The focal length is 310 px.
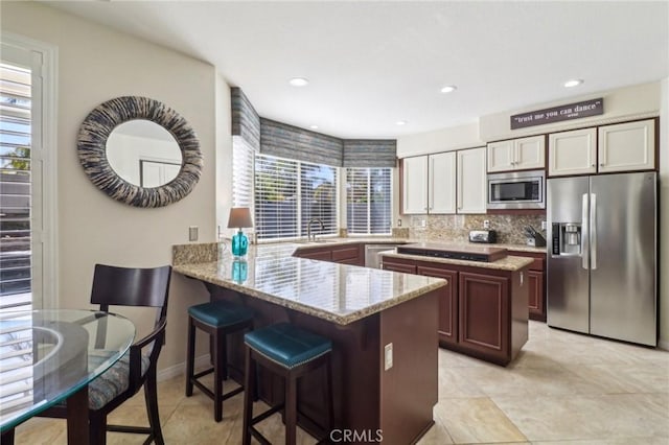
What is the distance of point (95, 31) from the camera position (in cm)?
208

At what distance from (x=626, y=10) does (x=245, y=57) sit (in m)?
2.67

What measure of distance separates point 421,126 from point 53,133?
13.7ft

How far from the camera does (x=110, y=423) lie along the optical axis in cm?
192

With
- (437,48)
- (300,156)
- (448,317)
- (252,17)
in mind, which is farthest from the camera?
(300,156)

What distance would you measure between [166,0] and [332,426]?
103 inches

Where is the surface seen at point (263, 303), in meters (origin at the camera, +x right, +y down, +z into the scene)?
(-0.49, 0.57, 2.14)

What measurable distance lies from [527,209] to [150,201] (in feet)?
13.3

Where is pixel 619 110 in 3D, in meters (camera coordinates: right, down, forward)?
(2.94, -1.16, 3.16)

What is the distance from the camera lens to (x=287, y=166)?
4602mm

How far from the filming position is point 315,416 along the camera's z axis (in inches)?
70.6

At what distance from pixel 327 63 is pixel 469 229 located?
3235 millimetres

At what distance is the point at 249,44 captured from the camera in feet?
7.59

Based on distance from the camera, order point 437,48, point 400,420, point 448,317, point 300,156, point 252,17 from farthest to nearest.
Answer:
point 300,156
point 448,317
point 437,48
point 252,17
point 400,420

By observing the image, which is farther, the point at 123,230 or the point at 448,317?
the point at 448,317

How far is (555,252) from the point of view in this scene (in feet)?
11.2

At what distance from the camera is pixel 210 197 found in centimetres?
265

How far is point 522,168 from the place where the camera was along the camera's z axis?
3.81 metres

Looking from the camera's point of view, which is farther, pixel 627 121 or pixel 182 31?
pixel 627 121

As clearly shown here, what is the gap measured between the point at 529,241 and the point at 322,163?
3.15 meters

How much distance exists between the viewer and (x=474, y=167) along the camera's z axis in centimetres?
440

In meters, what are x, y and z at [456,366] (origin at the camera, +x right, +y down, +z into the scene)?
(1.05, 1.24, 2.64)

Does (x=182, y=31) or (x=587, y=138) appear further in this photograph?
(x=587, y=138)
